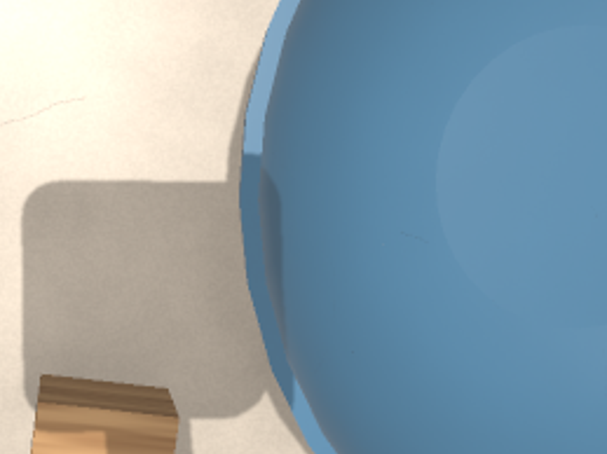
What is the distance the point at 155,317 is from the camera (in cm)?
25.3

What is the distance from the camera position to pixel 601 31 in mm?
262

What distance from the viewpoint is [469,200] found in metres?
0.26

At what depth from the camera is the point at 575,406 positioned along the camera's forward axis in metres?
0.26

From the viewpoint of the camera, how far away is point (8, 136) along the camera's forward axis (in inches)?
9.62

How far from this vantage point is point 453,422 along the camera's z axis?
0.25 meters

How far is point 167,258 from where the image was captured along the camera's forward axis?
0.25 metres

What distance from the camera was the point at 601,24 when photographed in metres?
0.26

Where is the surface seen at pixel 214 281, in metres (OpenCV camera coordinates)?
(-0.019, 0.012, 0.255)

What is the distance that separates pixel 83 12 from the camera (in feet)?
0.81
